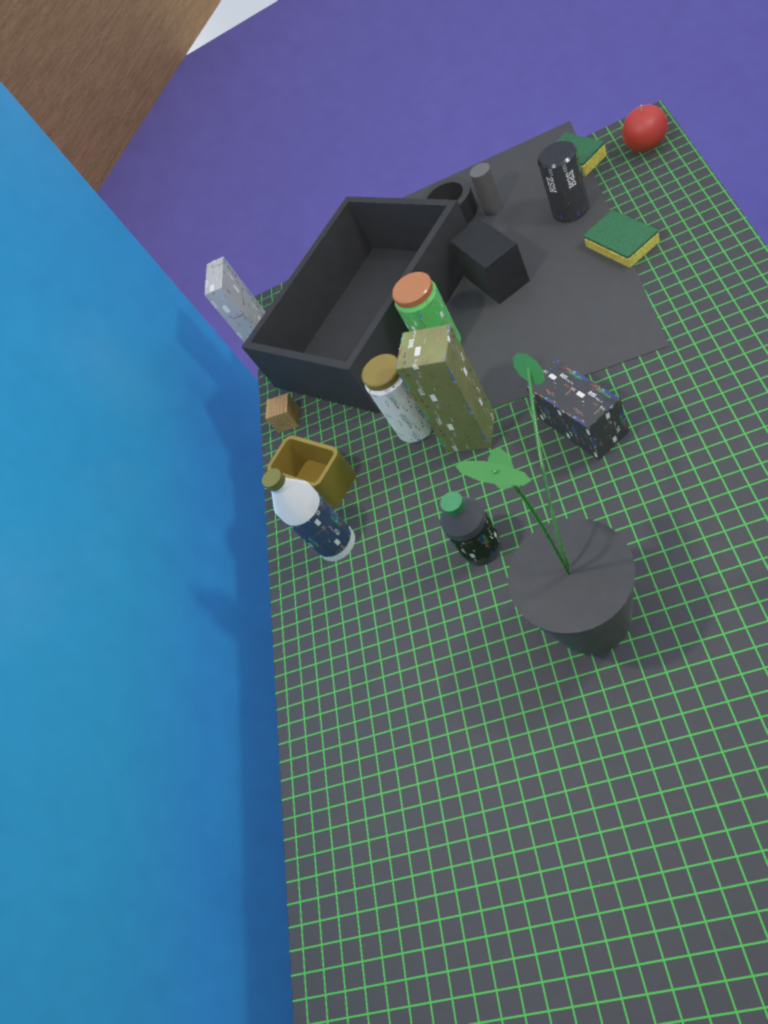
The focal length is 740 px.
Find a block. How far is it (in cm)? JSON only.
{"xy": [282, 413], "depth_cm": 132.9}
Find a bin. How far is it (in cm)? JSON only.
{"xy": [311, 466], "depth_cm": 129.1}
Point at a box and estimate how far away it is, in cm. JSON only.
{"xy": [232, 298], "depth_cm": 138.9}
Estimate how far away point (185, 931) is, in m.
0.940
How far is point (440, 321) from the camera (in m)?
1.221
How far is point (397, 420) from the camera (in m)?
1.169
